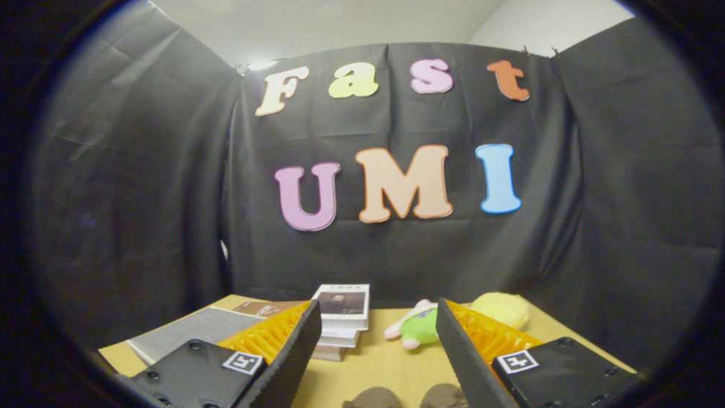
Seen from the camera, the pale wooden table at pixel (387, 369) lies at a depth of 404 mm.
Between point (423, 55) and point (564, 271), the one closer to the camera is point (564, 271).
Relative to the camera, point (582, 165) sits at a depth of 735 mm.
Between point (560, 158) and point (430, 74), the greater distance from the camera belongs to point (430, 74).
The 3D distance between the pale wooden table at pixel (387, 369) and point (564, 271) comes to 890 mm.
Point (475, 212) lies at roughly 868 mm from the camera.
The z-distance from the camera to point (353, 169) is 991 mm.
